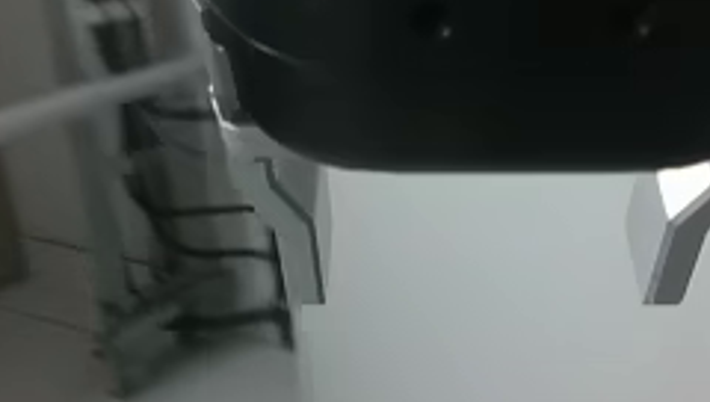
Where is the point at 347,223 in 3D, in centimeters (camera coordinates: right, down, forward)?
(-1.3, 4.0, 163.5)

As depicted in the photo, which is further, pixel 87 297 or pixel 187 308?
pixel 87 297

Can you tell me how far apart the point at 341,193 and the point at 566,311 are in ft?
1.49

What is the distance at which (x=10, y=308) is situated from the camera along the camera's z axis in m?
2.46

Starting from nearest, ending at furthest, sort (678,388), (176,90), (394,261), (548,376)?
(678,388)
(548,376)
(394,261)
(176,90)

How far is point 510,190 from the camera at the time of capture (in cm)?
142.8

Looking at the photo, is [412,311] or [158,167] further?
[158,167]

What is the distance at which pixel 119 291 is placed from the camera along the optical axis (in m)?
1.95

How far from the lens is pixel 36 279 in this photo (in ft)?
8.60

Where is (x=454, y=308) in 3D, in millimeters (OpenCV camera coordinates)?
(174, 190, 1567)

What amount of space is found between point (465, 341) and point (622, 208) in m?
0.40

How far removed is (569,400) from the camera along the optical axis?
4.924 feet

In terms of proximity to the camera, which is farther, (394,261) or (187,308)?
(187,308)

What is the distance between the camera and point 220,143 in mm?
1987

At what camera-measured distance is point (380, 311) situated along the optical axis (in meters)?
1.66

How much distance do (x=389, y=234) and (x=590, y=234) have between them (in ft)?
1.23

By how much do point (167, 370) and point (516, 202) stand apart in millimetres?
1032

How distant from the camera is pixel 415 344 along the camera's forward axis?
5.382 ft

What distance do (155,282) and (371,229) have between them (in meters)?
0.68

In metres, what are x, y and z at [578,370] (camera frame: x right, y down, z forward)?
(0.373, 0.284, 1.471)

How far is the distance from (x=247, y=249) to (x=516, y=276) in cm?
78.2

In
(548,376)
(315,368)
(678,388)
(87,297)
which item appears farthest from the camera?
(87,297)

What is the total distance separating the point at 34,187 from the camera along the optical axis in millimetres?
2495
